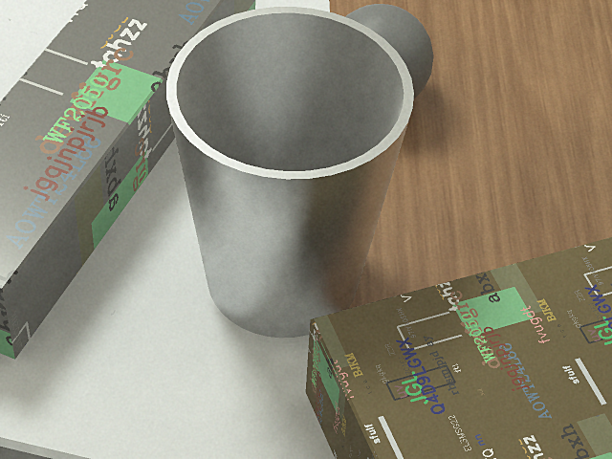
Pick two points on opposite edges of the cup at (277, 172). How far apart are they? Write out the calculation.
Real size ≈ 6.7 cm
Opposite edges: (188, 192), (401, 145)
Size in pixels = √((401 − 188)² + (192 − 145)²) = 218 px
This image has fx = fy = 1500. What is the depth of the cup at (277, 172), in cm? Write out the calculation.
Distance = focal length × real size ÷ size in pixels = 1500 × 6.7 ÷ 218 = 46.1 cm
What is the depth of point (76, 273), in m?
0.51
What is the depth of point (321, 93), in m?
0.49
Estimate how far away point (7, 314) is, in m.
0.47
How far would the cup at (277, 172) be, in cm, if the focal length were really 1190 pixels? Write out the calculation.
Distance = focal length × real size ÷ size in pixels = 1190 × 6.7 ÷ 218 = 36.6 cm
